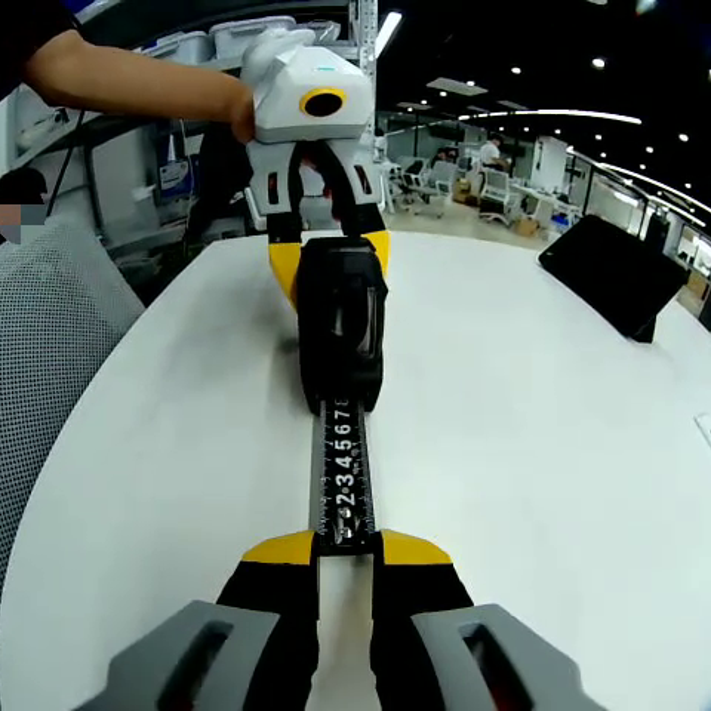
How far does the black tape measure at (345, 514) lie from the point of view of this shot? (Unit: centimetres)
11.8
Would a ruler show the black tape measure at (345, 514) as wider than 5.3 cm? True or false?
false
